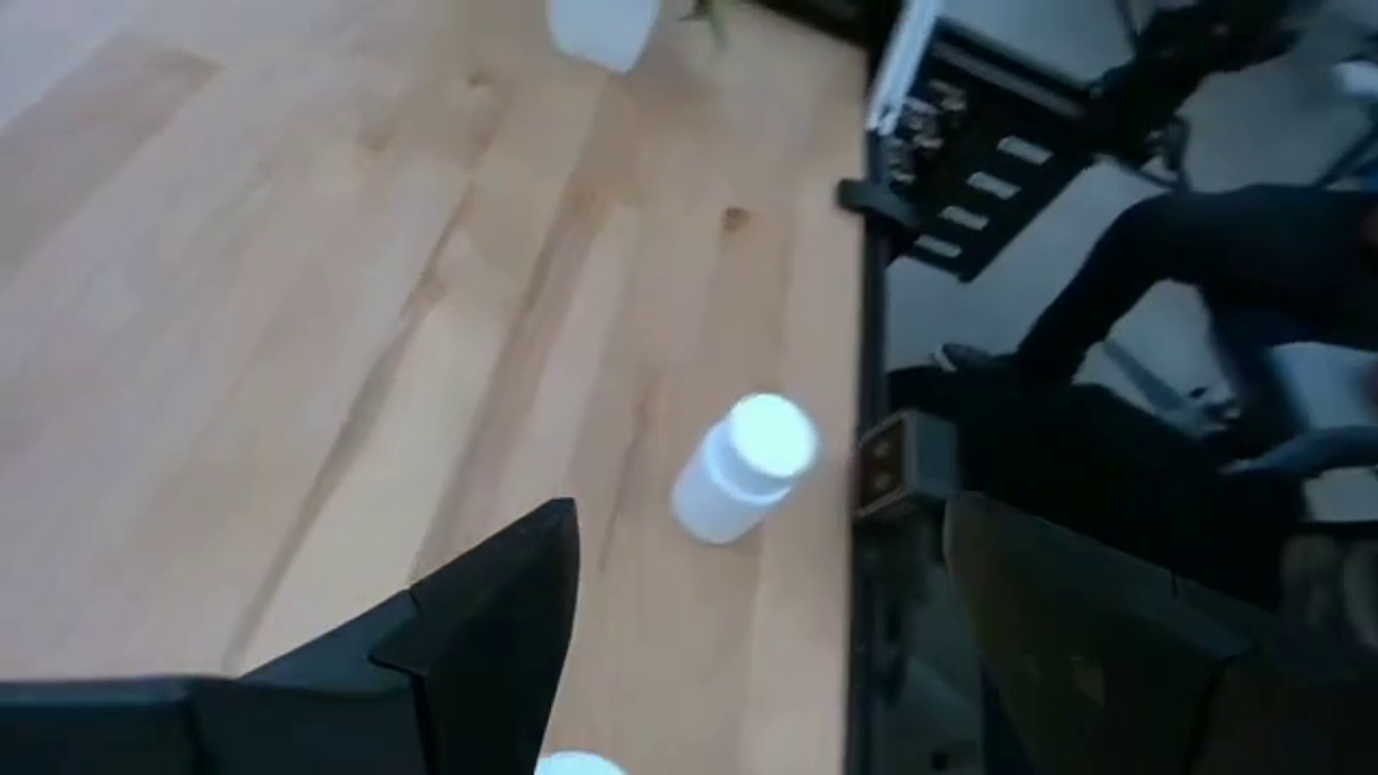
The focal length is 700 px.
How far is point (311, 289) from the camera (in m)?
0.32
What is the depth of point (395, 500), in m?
0.28
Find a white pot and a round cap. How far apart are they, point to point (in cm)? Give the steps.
White pot: at (606, 41), depth ≈ 43.5 cm
Round cap: at (771, 438), depth ≈ 26.5 cm
Gap across the image ≈ 25.3 cm
Depth gap = 43.5 - 26.5 = 17.0 cm
Straight-line distance = √(gap across the image² + depth gap²) = √(25.3² + 17.0²) = 30.5 cm
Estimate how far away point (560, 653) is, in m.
0.10
